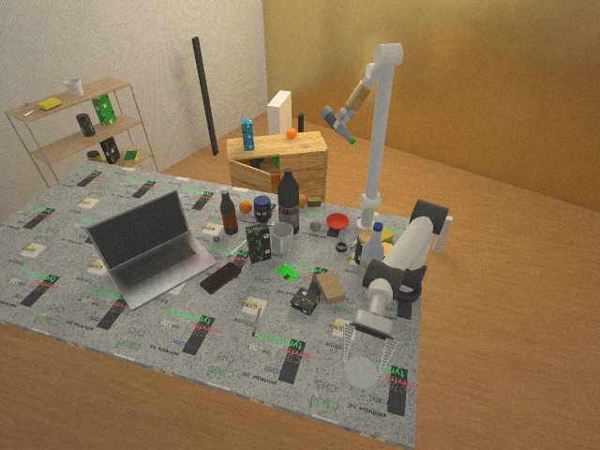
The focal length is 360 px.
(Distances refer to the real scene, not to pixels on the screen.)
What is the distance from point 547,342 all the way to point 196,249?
2164 millimetres

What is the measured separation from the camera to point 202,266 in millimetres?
1400

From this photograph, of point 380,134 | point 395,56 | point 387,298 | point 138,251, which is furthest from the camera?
point 138,251

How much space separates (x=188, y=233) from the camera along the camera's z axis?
5.047ft

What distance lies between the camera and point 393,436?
0.97 metres

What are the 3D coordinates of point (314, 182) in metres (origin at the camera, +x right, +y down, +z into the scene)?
(0.104, -0.304, 2.533)

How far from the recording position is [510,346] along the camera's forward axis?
215.8 cm

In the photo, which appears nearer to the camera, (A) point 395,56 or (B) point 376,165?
(A) point 395,56

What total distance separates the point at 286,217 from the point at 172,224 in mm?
476

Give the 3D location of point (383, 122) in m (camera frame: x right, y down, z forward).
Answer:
(0.294, -0.360, 1.245)

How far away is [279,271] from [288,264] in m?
0.05

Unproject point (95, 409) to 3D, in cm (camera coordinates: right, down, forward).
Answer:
(-108.7, 97.7, 188.5)

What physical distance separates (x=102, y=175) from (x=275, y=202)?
3.121 feet

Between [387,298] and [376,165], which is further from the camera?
[376,165]

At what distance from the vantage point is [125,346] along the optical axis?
1.16 m

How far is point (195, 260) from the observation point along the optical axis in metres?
1.43

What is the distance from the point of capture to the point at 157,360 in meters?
1.13

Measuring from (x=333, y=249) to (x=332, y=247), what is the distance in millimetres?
17

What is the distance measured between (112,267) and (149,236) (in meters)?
0.18

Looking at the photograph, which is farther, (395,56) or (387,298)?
(395,56)

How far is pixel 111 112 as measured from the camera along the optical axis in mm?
2212

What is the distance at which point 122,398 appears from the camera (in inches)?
75.76

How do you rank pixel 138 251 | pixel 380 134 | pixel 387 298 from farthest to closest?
pixel 138 251 > pixel 380 134 > pixel 387 298
